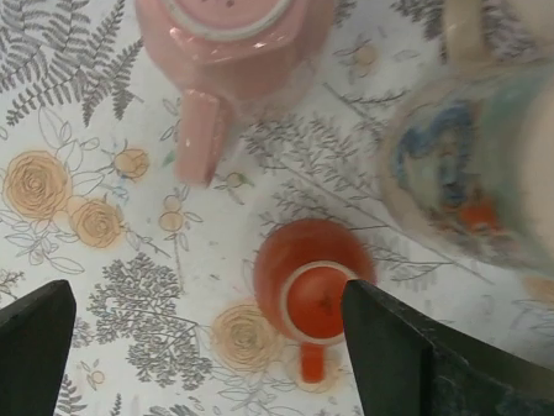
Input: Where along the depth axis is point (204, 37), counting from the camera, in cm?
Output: 17.7 cm
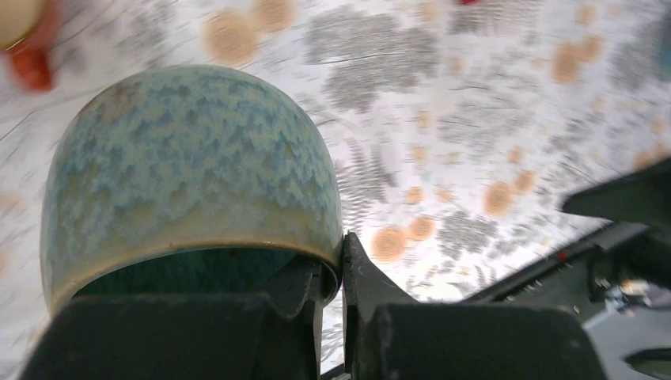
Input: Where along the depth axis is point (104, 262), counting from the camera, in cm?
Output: 7.9 cm
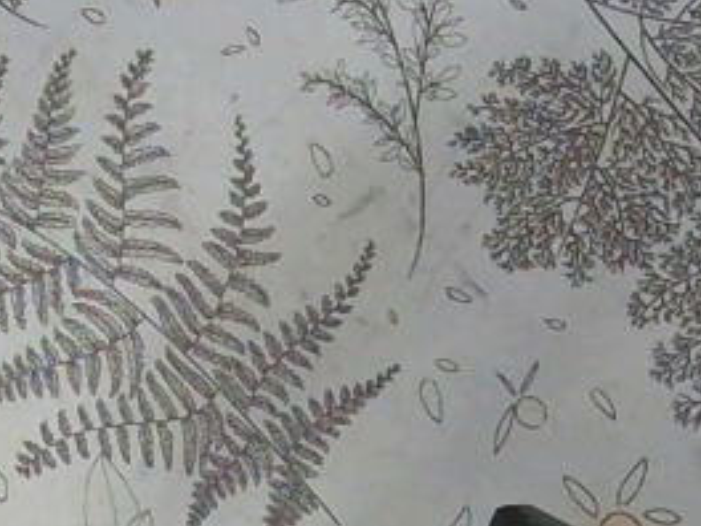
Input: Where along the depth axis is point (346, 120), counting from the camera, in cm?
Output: 26.8 cm
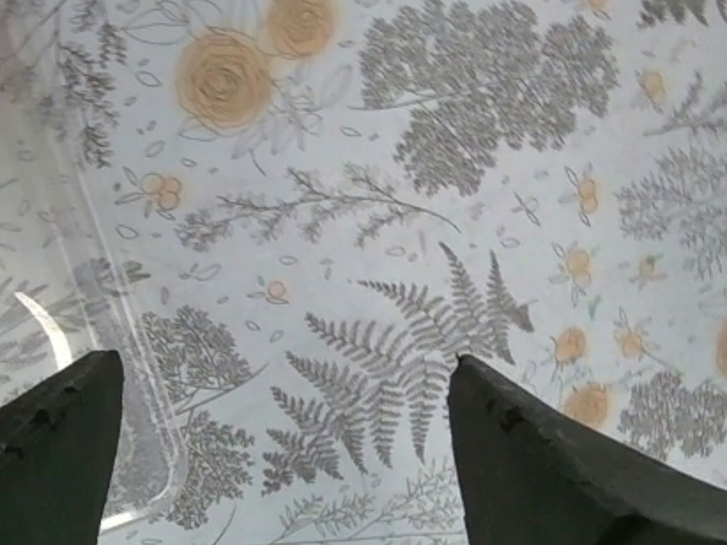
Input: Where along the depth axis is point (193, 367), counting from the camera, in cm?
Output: 33.3 cm
